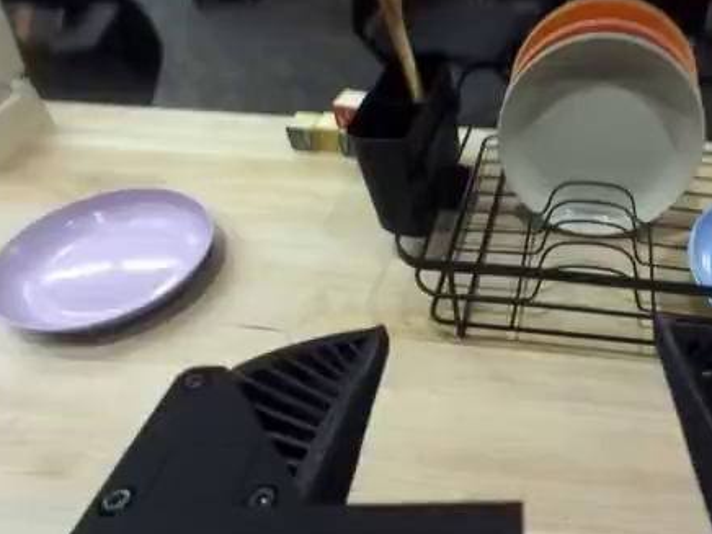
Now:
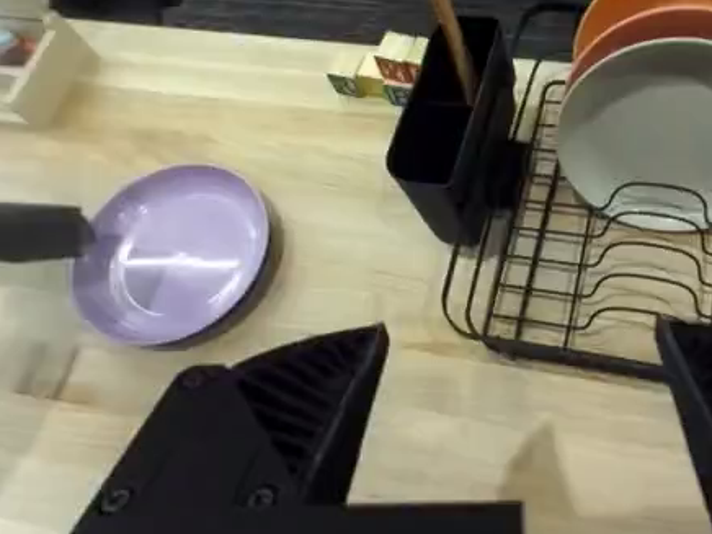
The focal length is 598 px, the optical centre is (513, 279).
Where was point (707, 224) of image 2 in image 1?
[635, 222]
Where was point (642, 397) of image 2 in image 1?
[593, 364]
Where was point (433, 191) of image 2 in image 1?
[388, 147]
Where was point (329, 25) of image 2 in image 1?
hidden
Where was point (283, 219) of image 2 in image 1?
[228, 236]
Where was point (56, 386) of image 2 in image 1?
out of view
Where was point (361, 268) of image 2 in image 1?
[306, 272]
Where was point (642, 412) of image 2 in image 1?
[594, 376]
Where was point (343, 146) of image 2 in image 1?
[294, 183]
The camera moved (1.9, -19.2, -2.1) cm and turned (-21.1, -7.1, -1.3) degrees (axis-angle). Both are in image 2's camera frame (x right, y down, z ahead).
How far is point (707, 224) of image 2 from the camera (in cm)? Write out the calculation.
In image 1: (635, 222)
Lens distortion: small
With the camera's turn undone = (635, 222) rotated by (21.1, 7.1, 1.3) degrees = (739, -23)
Parallax in y = -23 − 224 = -247 px
Pixels from centre = -23 − 279 = -302 px
Depth = (focal length × move down − pixels from centre × move ahead) ÷ parallax = (598 × (-19.2) − (-302) × (-2.1)) ÷ (-247) = (-11481.6 − 634.2) ÷ (-247) = -12115.8 ÷ (-247) = 49.1 cm
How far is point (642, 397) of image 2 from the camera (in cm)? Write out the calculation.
In image 1: (593, 364)
Lens distortion: small
With the camera's turn undone = (593, 364) rotated by (21.1, 7.1, 1.3) degrees = (673, 143)
Parallax in y = 143 − 397 = -254 px
Pixels from centre = 143 − 279 = -136 px
Depth = (focal length × move down − pixels from centre × move ahead) ÷ parallax = (598 × (-19.2) − (-136) × (-2.1)) ÷ (-254) = (-11481.6 − 285.6) ÷ (-254) = -11767.2 ÷ (-254) = 46.3 cm
